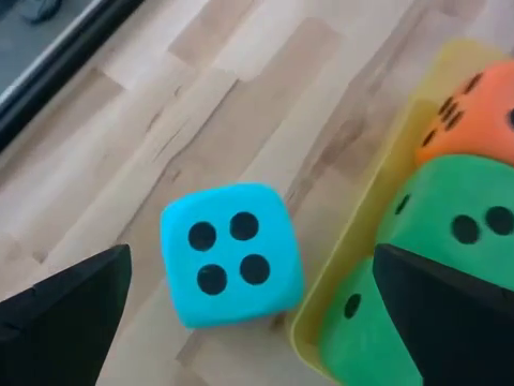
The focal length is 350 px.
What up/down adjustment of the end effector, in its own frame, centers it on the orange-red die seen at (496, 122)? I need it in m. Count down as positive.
-0.025
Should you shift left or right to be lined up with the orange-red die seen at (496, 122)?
right
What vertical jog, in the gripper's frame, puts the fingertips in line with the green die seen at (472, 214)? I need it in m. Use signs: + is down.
0.023
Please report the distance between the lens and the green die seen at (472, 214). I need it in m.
0.199
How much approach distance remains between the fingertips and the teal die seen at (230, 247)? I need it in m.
0.085
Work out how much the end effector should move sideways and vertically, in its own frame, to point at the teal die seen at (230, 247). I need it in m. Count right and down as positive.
(-0.006, 0.042)
